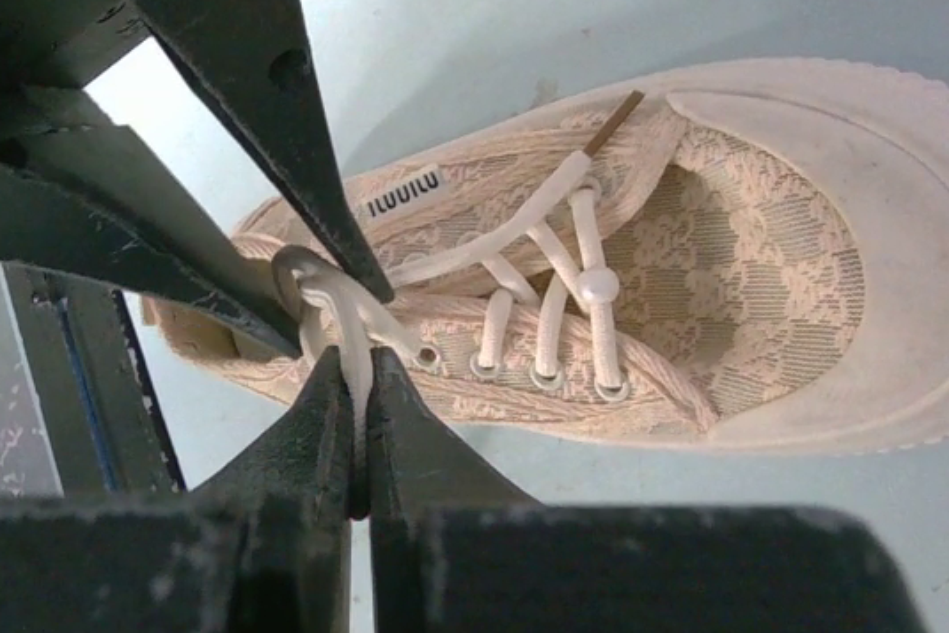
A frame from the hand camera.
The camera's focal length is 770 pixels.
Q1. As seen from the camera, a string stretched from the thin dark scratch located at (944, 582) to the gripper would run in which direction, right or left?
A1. Left

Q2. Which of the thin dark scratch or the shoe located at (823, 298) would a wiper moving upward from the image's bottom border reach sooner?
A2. The thin dark scratch

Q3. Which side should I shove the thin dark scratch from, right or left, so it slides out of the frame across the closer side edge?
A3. Left

